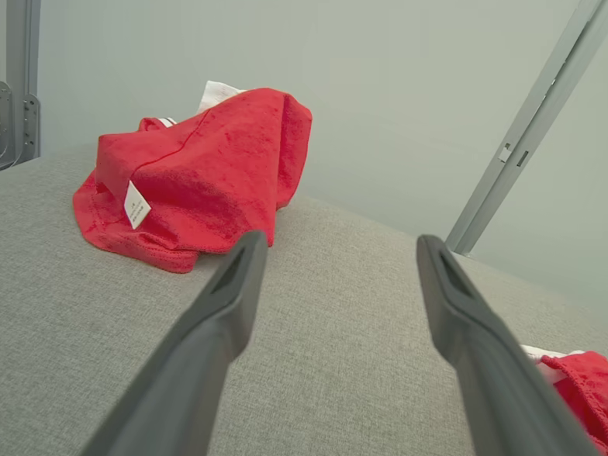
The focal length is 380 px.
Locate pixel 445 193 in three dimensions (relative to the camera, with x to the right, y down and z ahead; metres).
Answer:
(0.280, -0.068, 0.731)

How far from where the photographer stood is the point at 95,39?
68.3cm

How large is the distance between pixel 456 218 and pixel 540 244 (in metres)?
0.199

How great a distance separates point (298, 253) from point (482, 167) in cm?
50.3

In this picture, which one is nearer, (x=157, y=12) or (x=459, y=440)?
(x=459, y=440)

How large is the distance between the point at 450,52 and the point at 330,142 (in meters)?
0.246

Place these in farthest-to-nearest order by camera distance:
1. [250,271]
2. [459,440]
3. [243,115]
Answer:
[243,115], [459,440], [250,271]

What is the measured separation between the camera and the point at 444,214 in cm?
75.5

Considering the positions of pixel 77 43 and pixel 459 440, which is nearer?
pixel 459 440

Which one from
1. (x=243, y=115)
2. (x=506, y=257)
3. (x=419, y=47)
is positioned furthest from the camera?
(x=506, y=257)

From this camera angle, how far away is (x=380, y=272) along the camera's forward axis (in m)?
0.379

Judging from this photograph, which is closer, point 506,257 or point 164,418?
point 164,418

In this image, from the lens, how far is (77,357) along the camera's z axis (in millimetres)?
217

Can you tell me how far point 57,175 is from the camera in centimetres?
35.9

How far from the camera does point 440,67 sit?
0.607 meters

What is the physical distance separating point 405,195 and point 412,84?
0.212m

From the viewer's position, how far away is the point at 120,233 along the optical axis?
0.287m

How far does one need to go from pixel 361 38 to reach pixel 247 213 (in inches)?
17.01

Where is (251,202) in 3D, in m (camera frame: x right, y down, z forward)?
(-0.040, -0.020, 0.298)

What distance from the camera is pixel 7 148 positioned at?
2.654 feet

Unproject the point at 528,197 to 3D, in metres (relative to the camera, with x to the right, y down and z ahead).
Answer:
(0.448, -0.061, 0.722)

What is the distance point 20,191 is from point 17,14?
0.578 meters

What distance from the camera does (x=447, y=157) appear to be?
2.270 ft
